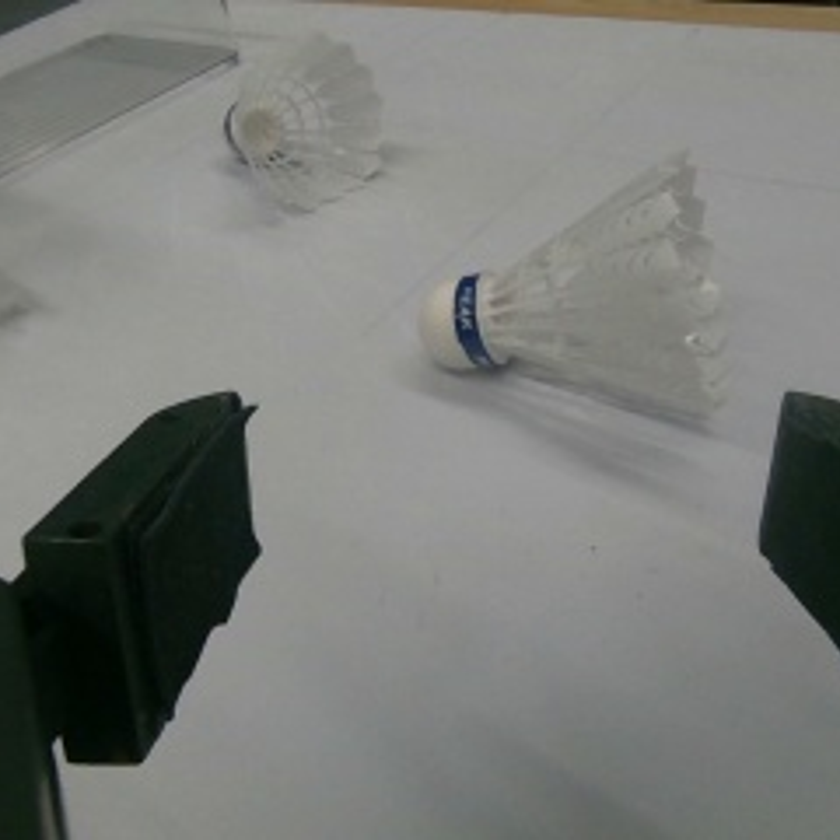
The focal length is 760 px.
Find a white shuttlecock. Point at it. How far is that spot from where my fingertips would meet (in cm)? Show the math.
Where the fingertips would meet: pixel (506, 463), depth ≈ 11.2 cm
White shuttlecock: pixel (600, 313), depth ≈ 17.3 cm
Forward = object depth - fingertip depth = 17.3 - 11.2 = 6.1 cm
Right of the fingertips ≈ 2.6 cm
Down from the fingertips ≈ -3.1 cm
Distance = √(forward² + right² + down²) = √(6.1² + 2.6² + (-3.1)²) = 7.3 cm
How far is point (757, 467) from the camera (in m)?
0.18
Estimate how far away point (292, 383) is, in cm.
22.7
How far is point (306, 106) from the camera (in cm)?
30.7
